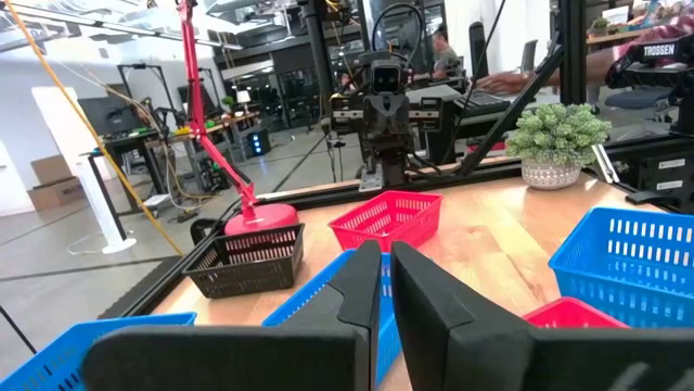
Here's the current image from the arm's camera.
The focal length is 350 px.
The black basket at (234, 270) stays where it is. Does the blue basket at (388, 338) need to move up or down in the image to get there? up
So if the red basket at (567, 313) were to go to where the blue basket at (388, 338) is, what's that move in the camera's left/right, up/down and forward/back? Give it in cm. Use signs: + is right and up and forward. [-13.2, -3.5, +4.3]
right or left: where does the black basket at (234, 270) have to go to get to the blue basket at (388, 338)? right
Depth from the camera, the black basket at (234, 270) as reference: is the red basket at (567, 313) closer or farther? closer
